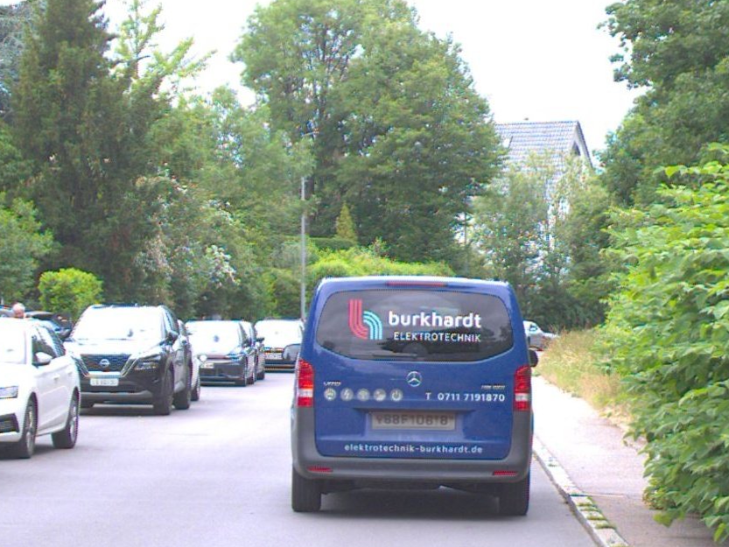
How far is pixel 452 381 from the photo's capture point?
72.7 feet

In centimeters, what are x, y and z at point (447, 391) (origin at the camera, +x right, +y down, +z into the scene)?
(62, 87, 2219)

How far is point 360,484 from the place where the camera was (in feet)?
73.4

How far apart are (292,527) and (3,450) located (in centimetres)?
707

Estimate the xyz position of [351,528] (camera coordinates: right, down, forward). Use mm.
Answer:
(-94, 1866, 22107)

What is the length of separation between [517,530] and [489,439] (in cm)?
77

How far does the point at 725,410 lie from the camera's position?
1753 cm

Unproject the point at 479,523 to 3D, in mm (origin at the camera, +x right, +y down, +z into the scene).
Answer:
(866, 1881, 22656)

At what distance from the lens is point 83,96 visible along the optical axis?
69451 millimetres

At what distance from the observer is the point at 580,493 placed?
89.4 ft

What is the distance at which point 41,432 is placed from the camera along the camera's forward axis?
31079 mm

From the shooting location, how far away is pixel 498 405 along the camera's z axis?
22.2 metres

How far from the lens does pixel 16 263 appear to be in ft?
168

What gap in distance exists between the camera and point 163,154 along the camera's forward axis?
70.1 metres
